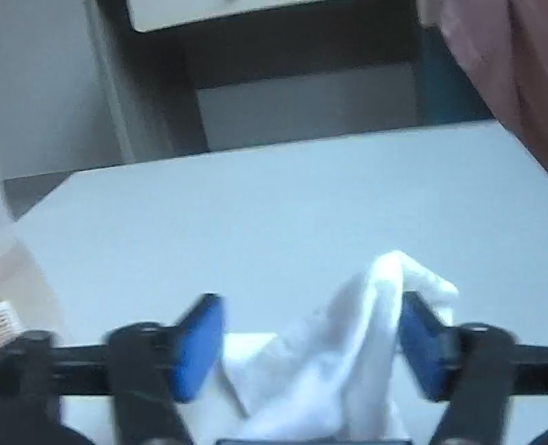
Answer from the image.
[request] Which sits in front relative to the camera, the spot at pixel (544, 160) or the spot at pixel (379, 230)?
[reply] The spot at pixel (379, 230).
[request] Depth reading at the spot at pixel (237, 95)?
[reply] About 1.74 meters.
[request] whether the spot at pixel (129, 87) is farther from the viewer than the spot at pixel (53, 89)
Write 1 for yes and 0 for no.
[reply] 0
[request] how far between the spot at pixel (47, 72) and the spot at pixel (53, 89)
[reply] About 0.08 meters.
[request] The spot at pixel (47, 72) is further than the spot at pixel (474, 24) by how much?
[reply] About 0.92 meters.
